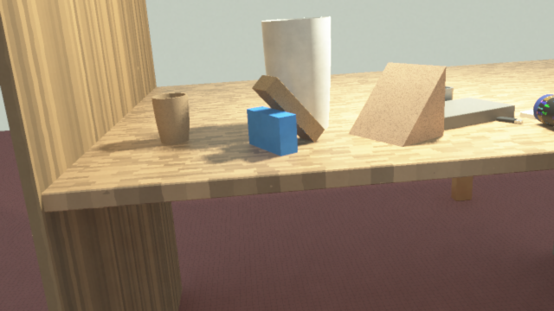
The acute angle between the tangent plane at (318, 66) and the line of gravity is 2°.
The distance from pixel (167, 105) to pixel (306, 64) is 27.4 cm.
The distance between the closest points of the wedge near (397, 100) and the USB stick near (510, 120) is 15.6 cm.
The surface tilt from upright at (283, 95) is 0°.
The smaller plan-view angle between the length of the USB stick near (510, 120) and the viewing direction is 40°.
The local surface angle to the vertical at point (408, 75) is 41°.
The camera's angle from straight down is 74°.
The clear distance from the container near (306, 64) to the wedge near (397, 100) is 6.2 cm.
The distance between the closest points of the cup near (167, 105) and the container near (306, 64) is 15.9 cm.
